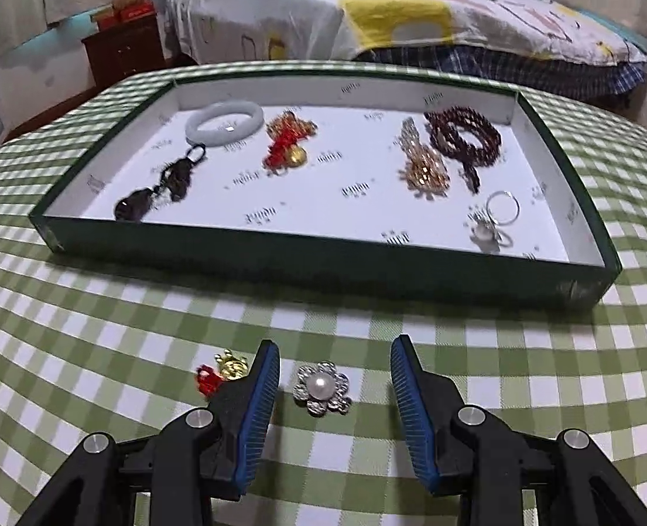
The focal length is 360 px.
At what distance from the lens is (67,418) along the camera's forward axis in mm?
122

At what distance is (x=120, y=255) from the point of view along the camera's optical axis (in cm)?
17.5

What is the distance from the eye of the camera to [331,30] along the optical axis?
45.2cm

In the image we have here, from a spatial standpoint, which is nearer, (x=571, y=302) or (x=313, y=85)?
(x=571, y=302)

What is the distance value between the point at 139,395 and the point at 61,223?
0.109 metres

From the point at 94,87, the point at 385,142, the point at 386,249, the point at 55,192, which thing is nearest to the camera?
the point at 386,249

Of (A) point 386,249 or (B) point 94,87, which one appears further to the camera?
(B) point 94,87

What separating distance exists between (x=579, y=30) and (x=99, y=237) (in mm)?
1344

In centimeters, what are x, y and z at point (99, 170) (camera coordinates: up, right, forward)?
(7.0, -17.2, 23.0)

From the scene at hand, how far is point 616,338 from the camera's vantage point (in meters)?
0.135

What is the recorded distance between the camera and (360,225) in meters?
0.194

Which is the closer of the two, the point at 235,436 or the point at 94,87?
the point at 235,436

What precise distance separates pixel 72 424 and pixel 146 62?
217.8cm

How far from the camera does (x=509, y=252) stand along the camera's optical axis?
175mm

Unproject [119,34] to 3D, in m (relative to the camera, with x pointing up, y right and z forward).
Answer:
(1.267, -1.151, 1.462)

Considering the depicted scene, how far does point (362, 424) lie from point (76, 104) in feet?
8.676

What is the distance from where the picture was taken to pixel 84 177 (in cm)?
21.5

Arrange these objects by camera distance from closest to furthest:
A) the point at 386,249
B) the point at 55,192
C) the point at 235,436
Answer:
the point at 235,436
the point at 386,249
the point at 55,192

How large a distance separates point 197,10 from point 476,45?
115.4 cm

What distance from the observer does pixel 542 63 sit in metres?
0.644

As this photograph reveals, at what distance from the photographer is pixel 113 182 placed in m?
0.242

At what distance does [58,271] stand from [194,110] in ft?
0.685

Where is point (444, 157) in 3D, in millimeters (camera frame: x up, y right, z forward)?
(75, 85, 237)
